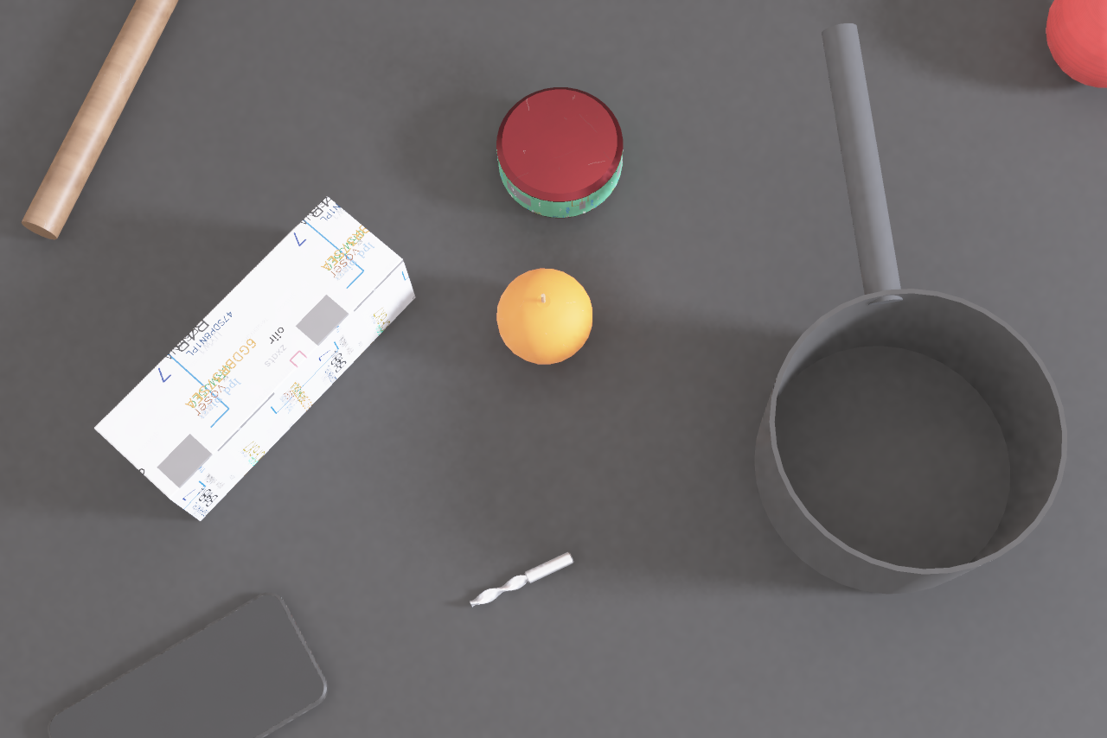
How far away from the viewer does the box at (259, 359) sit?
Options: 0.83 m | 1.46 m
0.83 m
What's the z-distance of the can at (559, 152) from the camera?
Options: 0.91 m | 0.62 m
0.91 m
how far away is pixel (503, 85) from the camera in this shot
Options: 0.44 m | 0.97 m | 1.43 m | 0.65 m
0.97 m
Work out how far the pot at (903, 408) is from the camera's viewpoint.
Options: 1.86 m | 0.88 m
0.88 m
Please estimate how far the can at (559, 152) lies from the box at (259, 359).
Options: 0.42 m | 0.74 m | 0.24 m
0.24 m
